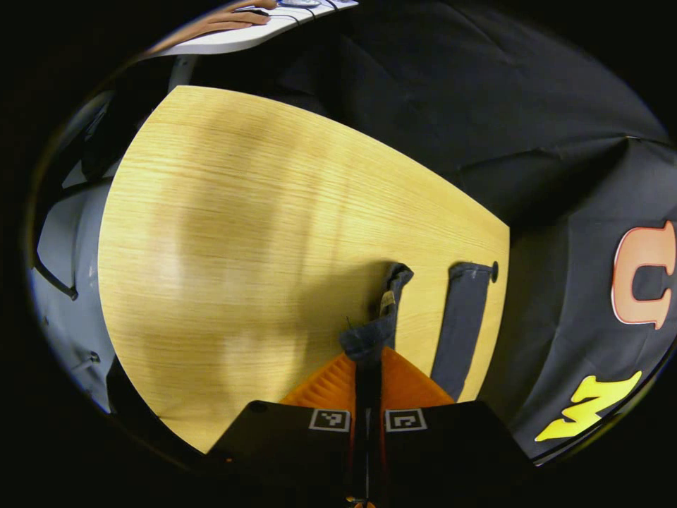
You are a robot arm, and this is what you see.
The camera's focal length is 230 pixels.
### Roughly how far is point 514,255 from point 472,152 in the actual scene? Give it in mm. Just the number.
384

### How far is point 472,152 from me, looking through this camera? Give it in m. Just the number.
0.545

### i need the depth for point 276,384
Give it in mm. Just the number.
167

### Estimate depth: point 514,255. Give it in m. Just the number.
0.511

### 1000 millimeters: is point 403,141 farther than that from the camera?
Nope

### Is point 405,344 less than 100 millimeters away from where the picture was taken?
Nope

